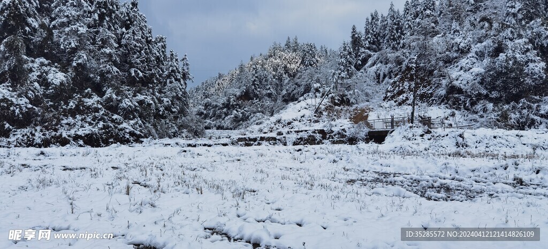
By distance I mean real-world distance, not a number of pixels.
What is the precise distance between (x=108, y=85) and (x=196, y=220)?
25920 mm

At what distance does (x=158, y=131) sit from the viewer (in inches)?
1142

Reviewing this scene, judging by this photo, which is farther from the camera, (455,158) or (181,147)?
(181,147)

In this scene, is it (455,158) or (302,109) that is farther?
(302,109)

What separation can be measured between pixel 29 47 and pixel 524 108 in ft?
147

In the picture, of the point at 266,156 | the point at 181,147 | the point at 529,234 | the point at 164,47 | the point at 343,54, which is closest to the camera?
the point at 529,234

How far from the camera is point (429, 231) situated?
4.46 m

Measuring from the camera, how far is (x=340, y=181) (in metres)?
8.66

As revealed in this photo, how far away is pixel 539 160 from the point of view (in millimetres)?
10242

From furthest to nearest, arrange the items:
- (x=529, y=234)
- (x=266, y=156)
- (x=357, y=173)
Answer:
(x=266, y=156) > (x=357, y=173) > (x=529, y=234)

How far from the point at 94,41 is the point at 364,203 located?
102 feet

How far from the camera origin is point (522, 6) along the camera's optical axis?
3136 cm

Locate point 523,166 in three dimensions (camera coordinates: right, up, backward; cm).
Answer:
(838, -143, -875)

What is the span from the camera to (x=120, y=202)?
6.00 meters

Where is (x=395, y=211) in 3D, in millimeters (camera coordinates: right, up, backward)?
(2531, -1808, -5422)

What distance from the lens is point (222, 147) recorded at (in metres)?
19.3

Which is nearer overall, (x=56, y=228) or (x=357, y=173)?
(x=56, y=228)

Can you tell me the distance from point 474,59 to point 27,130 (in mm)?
44577

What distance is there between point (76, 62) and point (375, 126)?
100 feet

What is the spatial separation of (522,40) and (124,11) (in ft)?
142

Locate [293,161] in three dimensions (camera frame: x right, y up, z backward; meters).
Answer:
(1.03, -1.94, -13.77)

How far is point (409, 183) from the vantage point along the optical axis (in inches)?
327

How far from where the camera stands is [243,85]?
5644 centimetres
